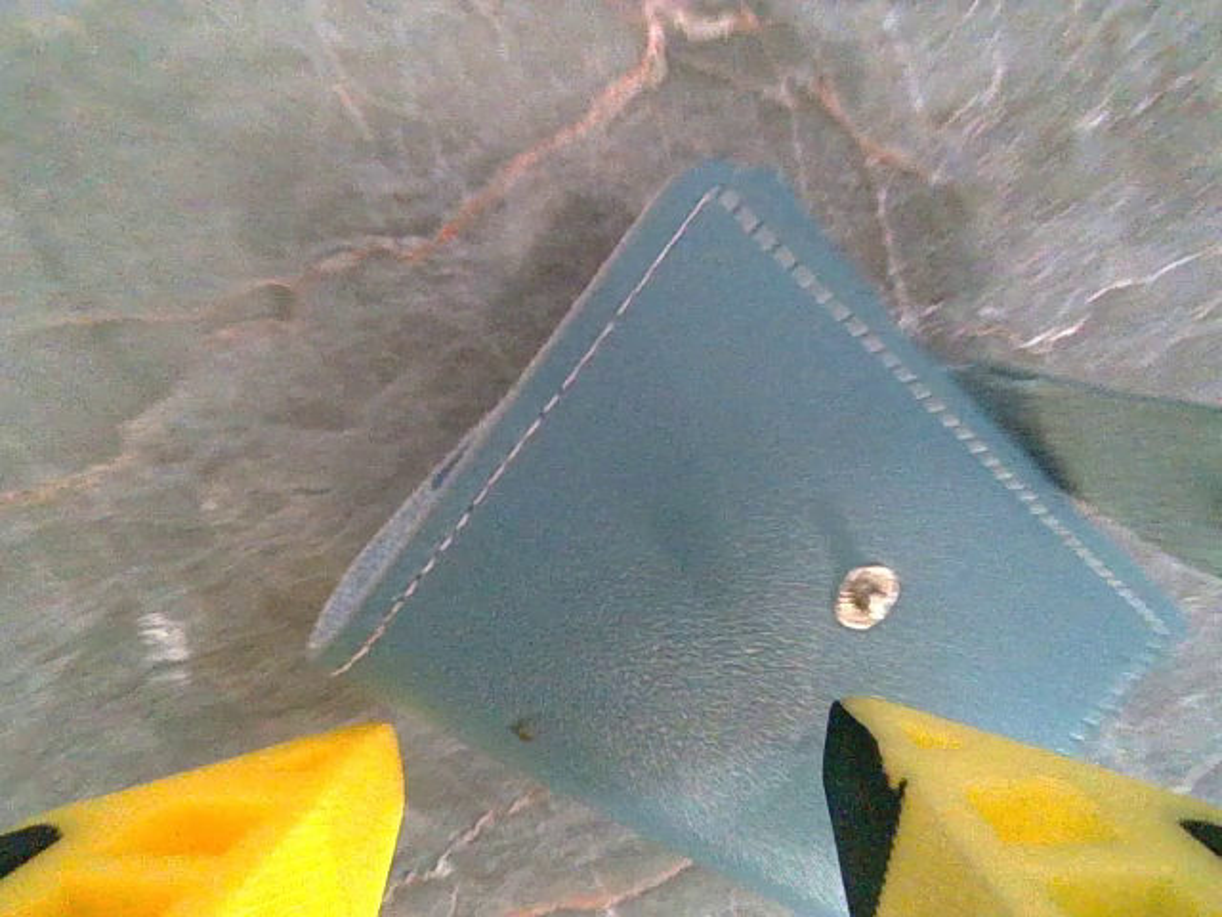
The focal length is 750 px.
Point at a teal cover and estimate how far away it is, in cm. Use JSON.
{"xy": [604, 587], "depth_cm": 8.5}
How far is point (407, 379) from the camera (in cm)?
9.3
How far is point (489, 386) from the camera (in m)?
0.096
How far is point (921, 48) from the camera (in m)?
0.099
